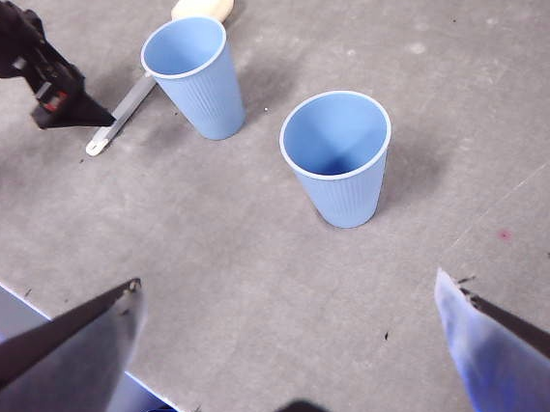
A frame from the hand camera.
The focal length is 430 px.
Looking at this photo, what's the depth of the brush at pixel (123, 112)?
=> 20.7 inches
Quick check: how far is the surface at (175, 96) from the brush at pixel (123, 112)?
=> 5.5 inches
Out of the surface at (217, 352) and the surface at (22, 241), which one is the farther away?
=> The surface at (22, 241)
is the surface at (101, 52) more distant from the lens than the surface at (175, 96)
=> Yep
